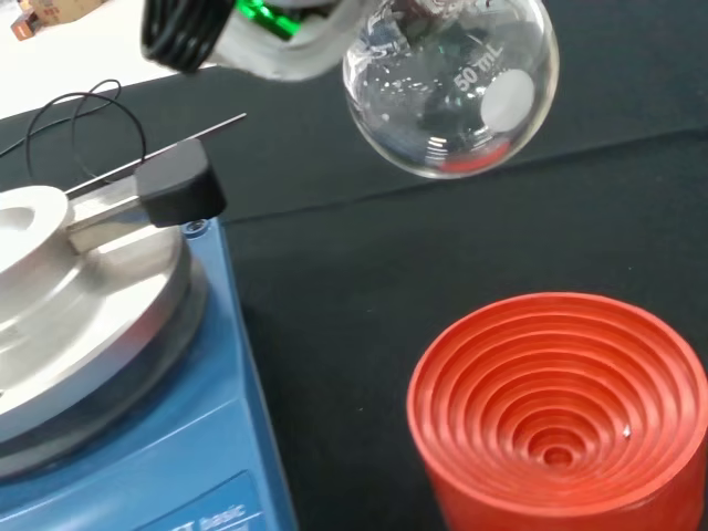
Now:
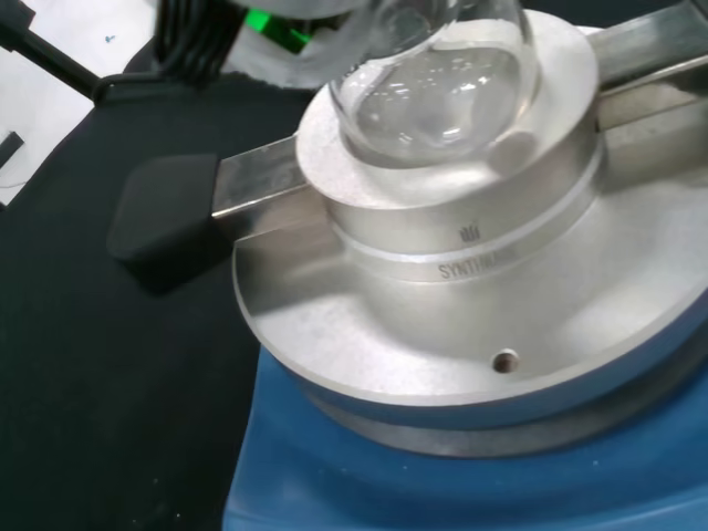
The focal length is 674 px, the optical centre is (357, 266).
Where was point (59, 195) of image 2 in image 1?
out of view
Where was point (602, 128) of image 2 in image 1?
[81, 252]
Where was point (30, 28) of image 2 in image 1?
out of view
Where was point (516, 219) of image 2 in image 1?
[11, 309]
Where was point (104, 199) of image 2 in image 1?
out of view
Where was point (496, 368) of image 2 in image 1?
out of view
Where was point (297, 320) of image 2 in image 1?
out of view
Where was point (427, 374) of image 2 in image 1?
out of view
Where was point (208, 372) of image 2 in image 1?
out of view
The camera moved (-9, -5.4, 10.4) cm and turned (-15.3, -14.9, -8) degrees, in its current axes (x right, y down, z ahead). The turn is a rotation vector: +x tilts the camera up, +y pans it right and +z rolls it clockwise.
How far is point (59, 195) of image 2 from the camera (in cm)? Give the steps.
Match in image 1: out of view, so can't triangulate
Depth by eye ≈ 45.6 cm
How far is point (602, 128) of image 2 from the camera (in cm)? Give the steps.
Match in image 1: (81, 252)
Lens distortion: small
Corrected for the turn = (81, 252) rotated by (15.3, 14.9, 8) degrees = (279, 47)
Parallax in x = 279 - 602 = -323 px
Pixels from centre = 279 - 357 = -78 px
Depth = (focal length × move right - pixels from centre × move ahead) / parallax = (674 × (-9) - (-78) × 10.4) / (-323) = (-6066 - (-811.2)) / (-323) = -5254.8 / (-323) = 16.3 cm
